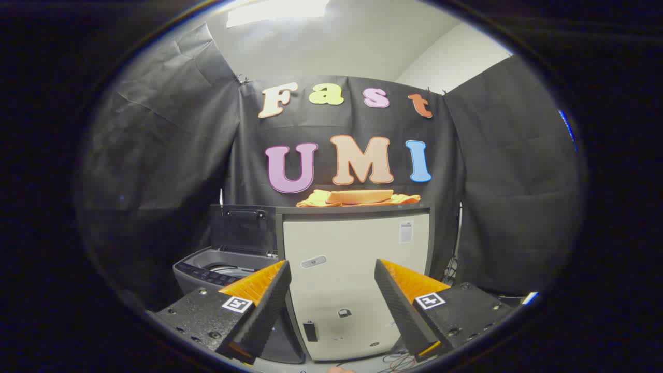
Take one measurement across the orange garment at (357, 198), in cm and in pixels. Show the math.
True span ≈ 28.6 cm
Opposite edges: (307, 198), (420, 198)
Span in the image = 420 − 307 = 113 px
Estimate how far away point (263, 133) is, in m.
0.891
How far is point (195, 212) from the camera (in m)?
0.582
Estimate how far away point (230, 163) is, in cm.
79.7
